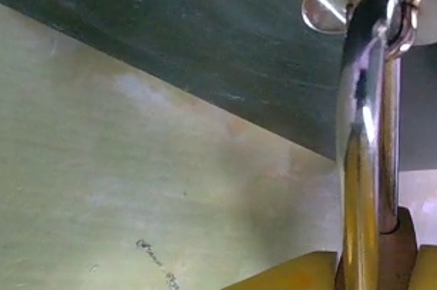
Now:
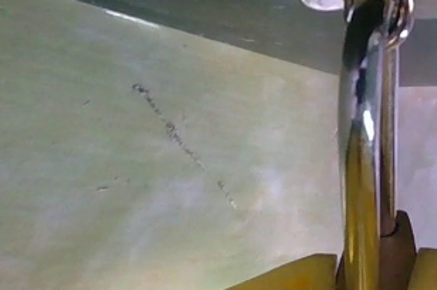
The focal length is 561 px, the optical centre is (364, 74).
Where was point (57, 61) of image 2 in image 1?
[69, 231]
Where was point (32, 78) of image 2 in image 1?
[45, 252]
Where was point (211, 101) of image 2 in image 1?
[208, 244]
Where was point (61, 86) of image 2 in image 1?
[71, 254]
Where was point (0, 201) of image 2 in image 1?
out of view
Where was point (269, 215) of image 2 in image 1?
out of view
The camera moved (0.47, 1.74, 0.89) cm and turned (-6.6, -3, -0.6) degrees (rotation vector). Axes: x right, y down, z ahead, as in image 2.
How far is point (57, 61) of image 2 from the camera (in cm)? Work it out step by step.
In image 1: (69, 231)
Lens distortion: small
Without the rotation = (69, 231) rotated by (6.6, 3, 0.6) degrees = (111, 157)
Shift in y = 157 − 61 = 96 px
Pixels from centre = 157 − 74 = 83 px
Depth = (focal length × move down − pixels from centre × move ahead) ÷ shift = (561 × 1.74 − 83 × 0.89) ÷ 96 = (976.14 − 73.87) ÷ 96 = 902.27 ÷ 96 = 9.4 cm
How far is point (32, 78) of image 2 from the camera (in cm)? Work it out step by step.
In image 1: (45, 252)
Lens distortion: small
Without the rotation = (45, 252) rotated by (6.6, 3, 0.6) degrees = (90, 176)
Shift in y = 176 − 78 = 98 px
Pixels from centre = 176 − 74 = 102 px
Depth = (focal length × move down − pixels from centre × move ahead) ÷ shift = (561 × 1.74 − 102 × 0.89) ÷ 98 = (976.14 − 90.78) ÷ 98 = 885.36 ÷ 98 = 9.0 cm
